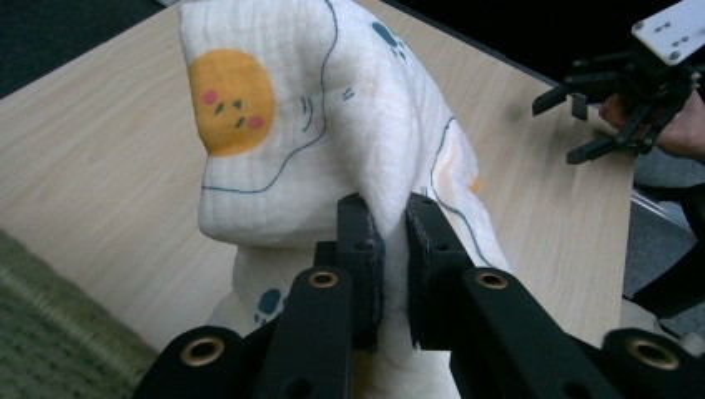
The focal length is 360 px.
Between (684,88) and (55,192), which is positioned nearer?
(55,192)

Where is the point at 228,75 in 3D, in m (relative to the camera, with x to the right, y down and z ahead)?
(-0.036, -0.036, 0.106)

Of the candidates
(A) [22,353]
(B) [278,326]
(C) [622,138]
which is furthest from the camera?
(C) [622,138]

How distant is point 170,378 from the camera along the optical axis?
51 mm

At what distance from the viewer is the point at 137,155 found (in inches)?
13.03

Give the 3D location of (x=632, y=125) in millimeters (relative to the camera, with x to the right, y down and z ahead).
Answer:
(276, -72, 350)

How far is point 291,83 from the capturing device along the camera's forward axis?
0.106 metres

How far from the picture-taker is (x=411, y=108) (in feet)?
0.313

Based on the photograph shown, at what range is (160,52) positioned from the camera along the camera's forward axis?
0.403m

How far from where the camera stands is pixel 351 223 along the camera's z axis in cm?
8.7

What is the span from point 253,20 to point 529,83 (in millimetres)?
491

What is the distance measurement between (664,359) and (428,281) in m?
0.039

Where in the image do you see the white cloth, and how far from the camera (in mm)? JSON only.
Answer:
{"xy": [333, 142], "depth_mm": 101}

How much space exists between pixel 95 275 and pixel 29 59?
1364mm

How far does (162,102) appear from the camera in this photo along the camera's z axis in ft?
1.204

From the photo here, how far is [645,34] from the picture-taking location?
32.5 cm

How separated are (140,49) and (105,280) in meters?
0.267

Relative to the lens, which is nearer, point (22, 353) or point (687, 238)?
point (22, 353)
